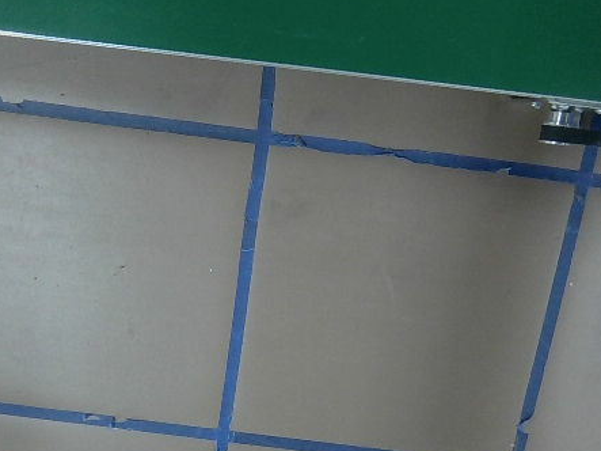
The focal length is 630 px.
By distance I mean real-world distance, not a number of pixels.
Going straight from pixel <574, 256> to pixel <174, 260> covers 29.9 cm.
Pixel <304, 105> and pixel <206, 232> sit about 11.7 cm from each other.
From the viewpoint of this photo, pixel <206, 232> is 46.4 cm away.
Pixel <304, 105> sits 45.2 cm from the camera.
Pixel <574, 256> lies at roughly 48.1 cm from the camera.
